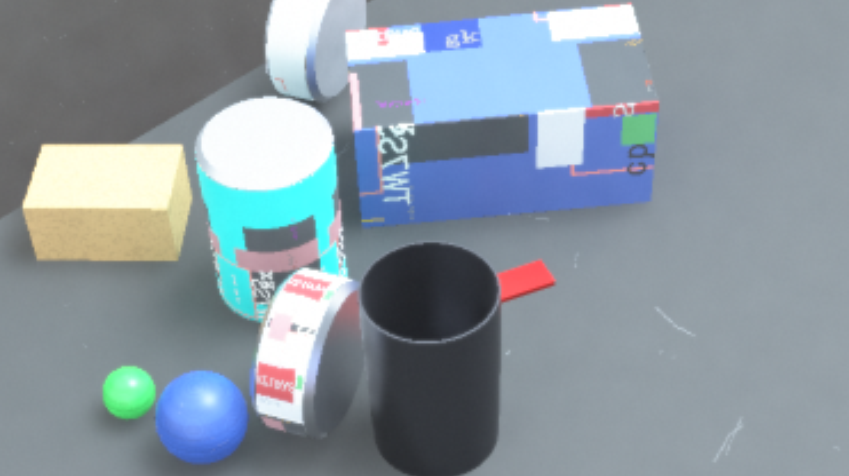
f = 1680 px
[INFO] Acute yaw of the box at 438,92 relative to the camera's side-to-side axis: 5 deg
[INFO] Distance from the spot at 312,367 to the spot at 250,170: 4.5 inches
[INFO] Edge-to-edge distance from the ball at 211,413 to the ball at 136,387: 0.5 inches
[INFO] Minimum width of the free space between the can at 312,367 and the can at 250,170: 0.8 inches
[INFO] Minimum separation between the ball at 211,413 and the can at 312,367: 0.2 inches
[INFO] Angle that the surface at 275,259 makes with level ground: 90 deg
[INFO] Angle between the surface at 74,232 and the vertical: 0 deg
